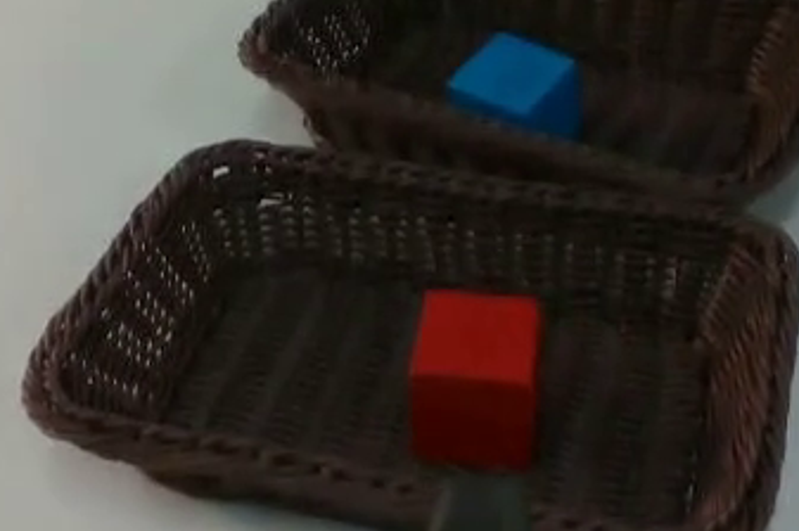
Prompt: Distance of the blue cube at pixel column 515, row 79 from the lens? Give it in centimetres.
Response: 71.9 centimetres.

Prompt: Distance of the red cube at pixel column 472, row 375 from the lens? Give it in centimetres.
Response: 56.1 centimetres.

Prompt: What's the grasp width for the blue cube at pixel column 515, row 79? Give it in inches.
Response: 2.4 inches.

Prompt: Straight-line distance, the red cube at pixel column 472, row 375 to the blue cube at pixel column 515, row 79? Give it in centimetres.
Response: 20.3 centimetres.

